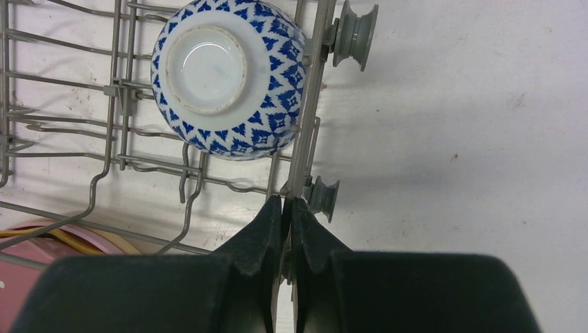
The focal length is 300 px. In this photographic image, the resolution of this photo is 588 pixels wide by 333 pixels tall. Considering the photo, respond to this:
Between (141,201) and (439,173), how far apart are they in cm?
24.0

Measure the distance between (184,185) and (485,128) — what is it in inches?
9.14

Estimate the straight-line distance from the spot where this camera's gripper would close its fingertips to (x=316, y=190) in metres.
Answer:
0.04

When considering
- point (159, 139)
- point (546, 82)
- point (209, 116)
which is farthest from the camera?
point (159, 139)

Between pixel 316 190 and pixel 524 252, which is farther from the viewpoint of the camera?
pixel 524 252

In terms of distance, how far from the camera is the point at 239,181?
9.49 inches

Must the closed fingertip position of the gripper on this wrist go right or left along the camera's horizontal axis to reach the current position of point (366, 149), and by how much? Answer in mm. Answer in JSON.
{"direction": "right", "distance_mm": 58}

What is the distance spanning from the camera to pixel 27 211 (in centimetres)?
27.2

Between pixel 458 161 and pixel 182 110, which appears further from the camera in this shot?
pixel 458 161

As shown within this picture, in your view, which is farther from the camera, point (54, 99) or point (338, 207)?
point (54, 99)

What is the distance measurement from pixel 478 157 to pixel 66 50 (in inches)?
13.17

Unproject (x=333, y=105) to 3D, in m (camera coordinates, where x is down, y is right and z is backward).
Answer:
(-0.044, 0.031, -0.221)

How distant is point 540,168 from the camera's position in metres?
0.21

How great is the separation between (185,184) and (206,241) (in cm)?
5.1

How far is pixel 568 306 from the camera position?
0.21 metres

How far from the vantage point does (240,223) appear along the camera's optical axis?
0.25m

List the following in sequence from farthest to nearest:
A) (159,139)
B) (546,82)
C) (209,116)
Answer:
(159,139) > (546,82) > (209,116)

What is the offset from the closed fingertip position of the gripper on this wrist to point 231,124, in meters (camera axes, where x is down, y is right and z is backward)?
(-0.042, -0.032, -0.023)

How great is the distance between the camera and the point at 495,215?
0.704ft

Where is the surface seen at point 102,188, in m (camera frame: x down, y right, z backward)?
(0.020, -0.166, -0.262)

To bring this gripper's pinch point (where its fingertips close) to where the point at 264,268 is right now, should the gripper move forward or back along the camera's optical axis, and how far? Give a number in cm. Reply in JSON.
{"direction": "back", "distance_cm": 7.6}

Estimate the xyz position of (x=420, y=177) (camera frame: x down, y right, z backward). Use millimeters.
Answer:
(8, 94, -219)

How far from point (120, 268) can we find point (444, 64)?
22.9 cm

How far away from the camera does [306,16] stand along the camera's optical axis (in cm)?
21.2

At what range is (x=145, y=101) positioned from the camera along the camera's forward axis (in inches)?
9.59

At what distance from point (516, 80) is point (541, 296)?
0.516 feet

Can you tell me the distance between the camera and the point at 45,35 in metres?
0.25
